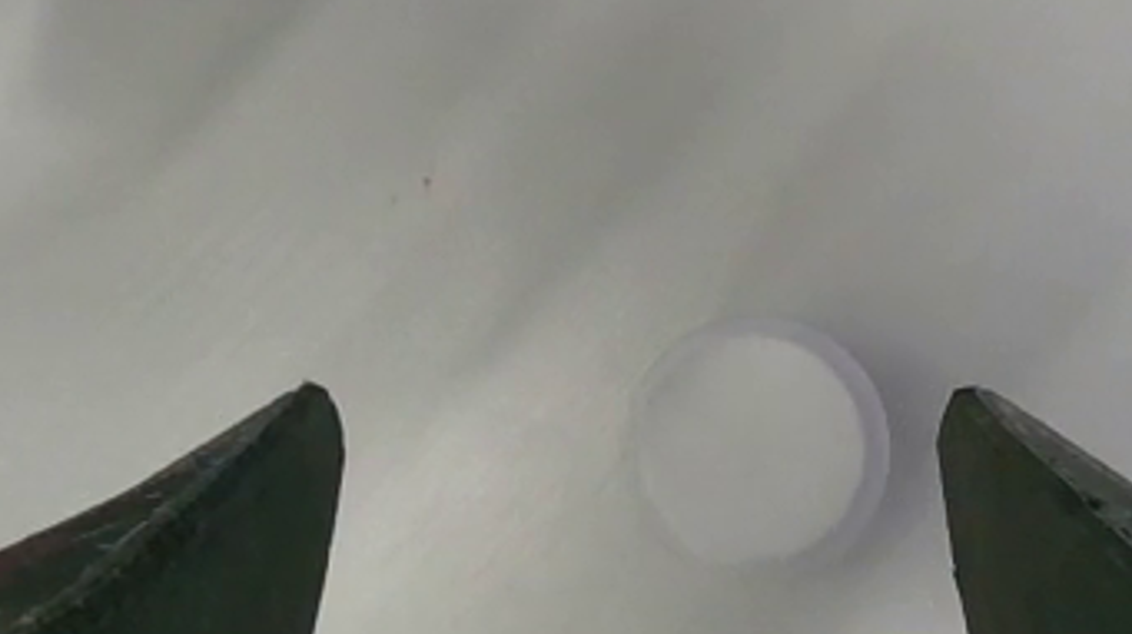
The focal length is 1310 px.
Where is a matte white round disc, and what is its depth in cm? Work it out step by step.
Location: (758, 433)
Edge pixels: (760, 323), (760, 559)
Apparent size = 559 - 323 = 236 px
Physical size ~ 4.1 cm
Distance from the camera = focal length * physical size / apparent size = 1310 * 4.1 / 236 = 22.8 cm
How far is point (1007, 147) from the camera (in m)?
0.313
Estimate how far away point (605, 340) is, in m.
0.315
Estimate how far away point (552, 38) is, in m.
0.328
